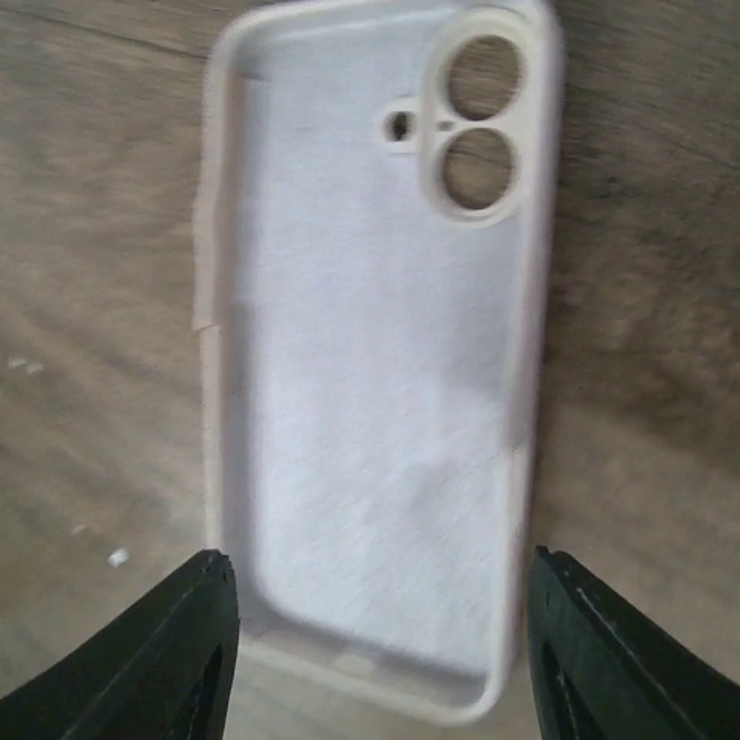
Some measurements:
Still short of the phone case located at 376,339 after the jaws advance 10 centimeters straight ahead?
Nope.
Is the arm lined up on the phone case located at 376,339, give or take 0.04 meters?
Yep.
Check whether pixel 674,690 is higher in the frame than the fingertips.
Nope.
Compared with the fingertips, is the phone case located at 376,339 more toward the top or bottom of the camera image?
Top.
